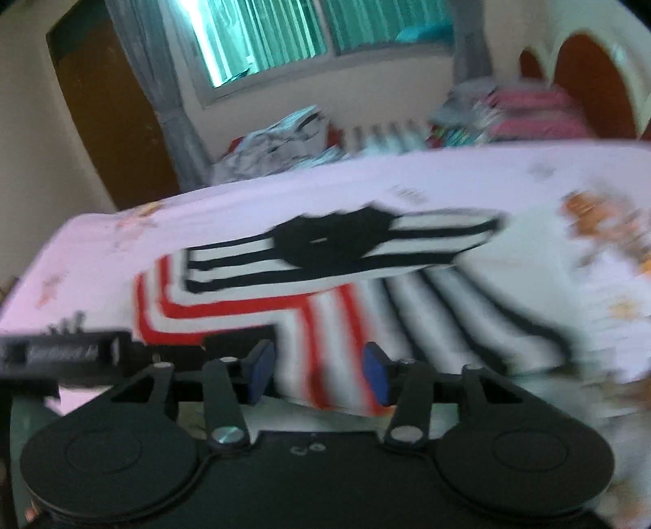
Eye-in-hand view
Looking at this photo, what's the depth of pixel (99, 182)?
about 1.966 meters
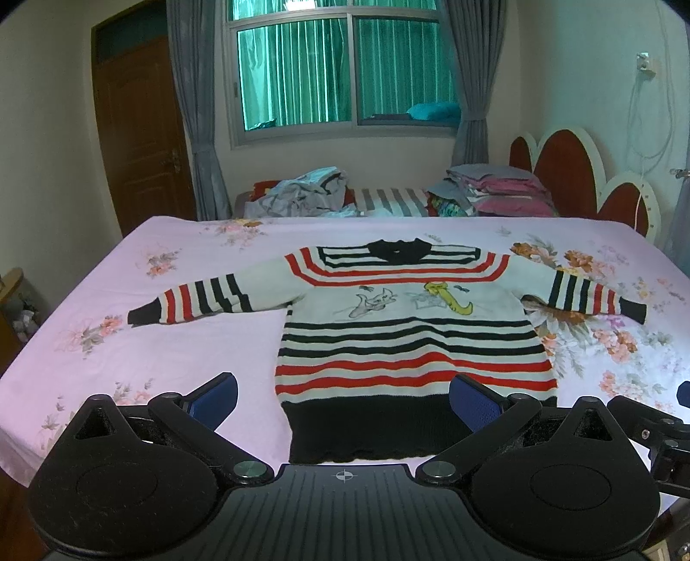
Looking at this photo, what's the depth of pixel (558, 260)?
about 0.722 meters
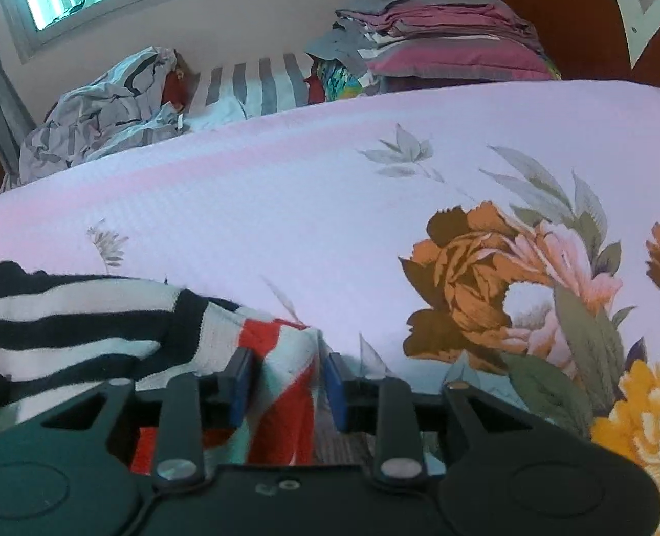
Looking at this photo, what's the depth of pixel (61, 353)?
about 0.141 meters
